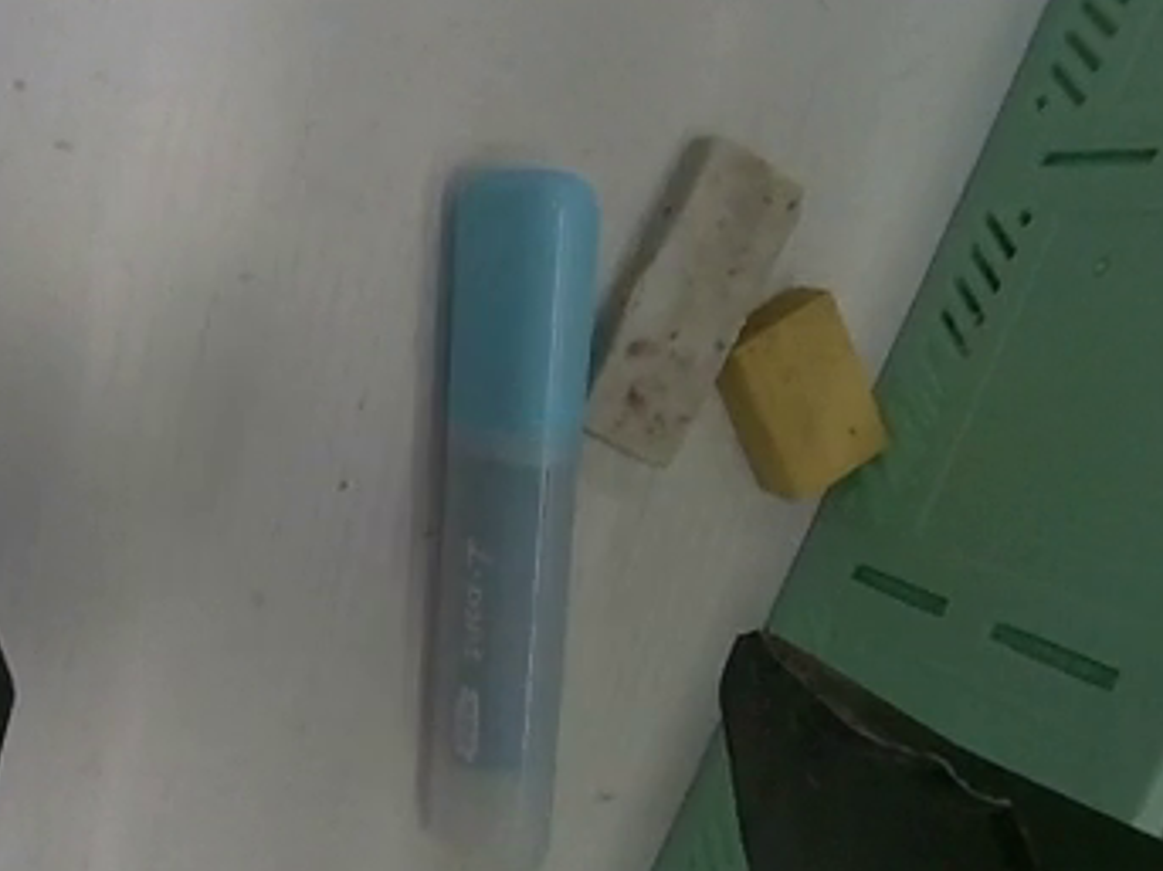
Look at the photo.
> If a bug swapped left and right in a detector, which object would it wrongly call the left one, the beige eraser at pixel column 693, row 343 or the blue highlighter at pixel column 500, row 560?
The beige eraser.
> If the beige eraser at pixel column 693, row 343 and the blue highlighter at pixel column 500, row 560 swapped places, would the beige eraser at pixel column 693, row 343 end up farther right in the picture?
No.
> If you cropped rows off the bottom of the photo one at a time, which of the blue highlighter at pixel column 500, row 560 or the small yellow eraser at pixel column 798, row 391 would disappear first?
The blue highlighter.
